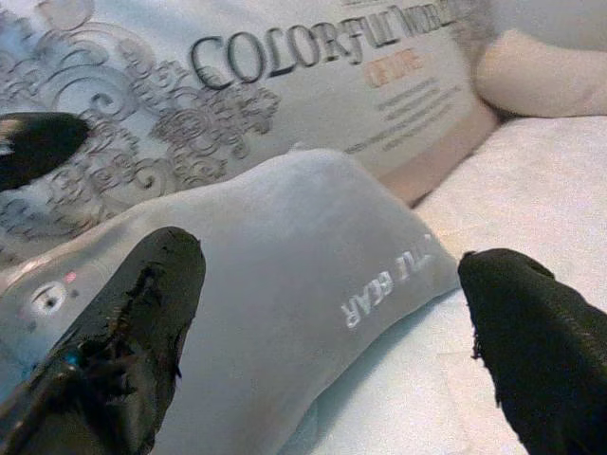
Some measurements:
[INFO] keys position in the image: Not in the image
[INFO] camera range to the point at (152, 26): 39.7 cm
[INFO] pillow pixel: (285, 284)
[INFO] camera depth of the point at (46, 202): 29.6 cm
